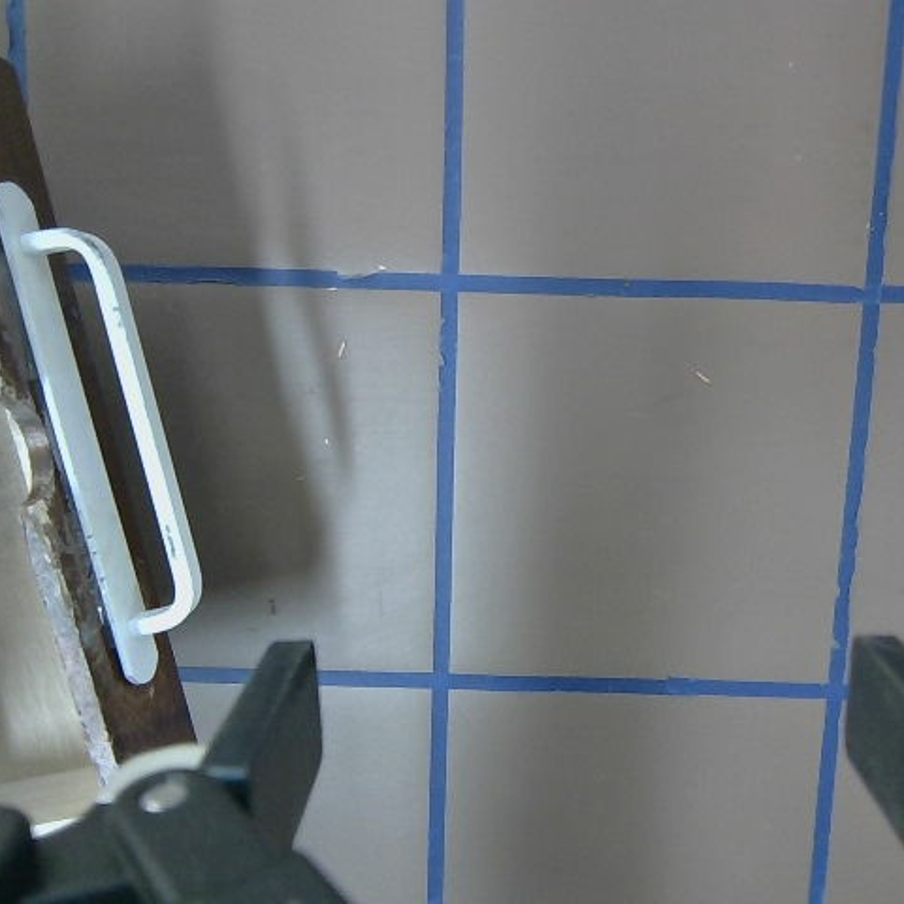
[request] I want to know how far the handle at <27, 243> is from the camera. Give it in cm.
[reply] 34.0 cm.
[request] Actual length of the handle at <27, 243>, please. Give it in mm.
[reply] 166 mm.
